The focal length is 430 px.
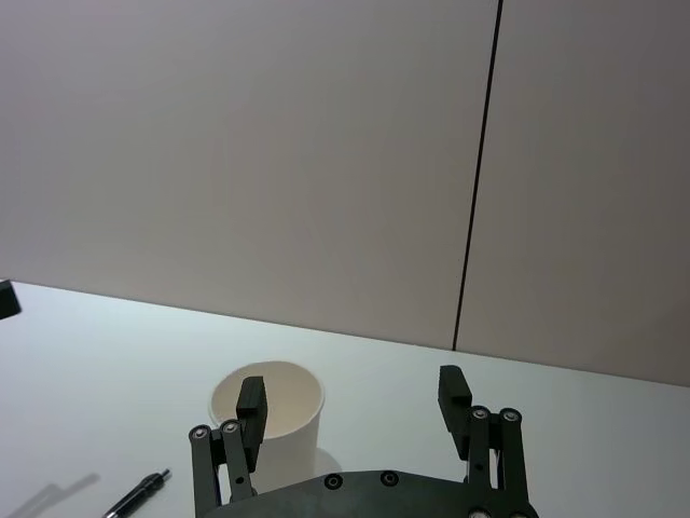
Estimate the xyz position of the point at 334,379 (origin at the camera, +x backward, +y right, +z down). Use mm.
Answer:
(-523, -9, 148)

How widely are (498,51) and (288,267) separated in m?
0.361

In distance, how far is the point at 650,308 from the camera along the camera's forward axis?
0.480m

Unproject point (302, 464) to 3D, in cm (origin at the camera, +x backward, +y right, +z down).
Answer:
(-33.1, -3.1, 16.1)

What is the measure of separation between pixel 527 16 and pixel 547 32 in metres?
0.024

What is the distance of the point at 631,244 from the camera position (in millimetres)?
457

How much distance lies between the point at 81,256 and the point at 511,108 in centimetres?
66.3

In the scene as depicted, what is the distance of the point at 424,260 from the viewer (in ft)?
1.751

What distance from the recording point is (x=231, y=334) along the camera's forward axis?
23.85 inches

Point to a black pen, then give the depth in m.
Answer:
(139, 494), 0.371 m

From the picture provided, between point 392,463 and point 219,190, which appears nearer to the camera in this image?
point 392,463

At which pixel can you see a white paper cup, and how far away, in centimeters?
(283, 416), 37.7 centimeters

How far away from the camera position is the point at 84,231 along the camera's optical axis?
2.156ft

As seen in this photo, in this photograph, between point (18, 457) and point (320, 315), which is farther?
point (320, 315)

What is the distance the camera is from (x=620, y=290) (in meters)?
0.482

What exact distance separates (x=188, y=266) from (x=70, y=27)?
0.335m

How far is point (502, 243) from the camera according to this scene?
1.634 ft

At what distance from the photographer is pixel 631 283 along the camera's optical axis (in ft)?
1.557

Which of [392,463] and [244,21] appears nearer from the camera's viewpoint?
[392,463]
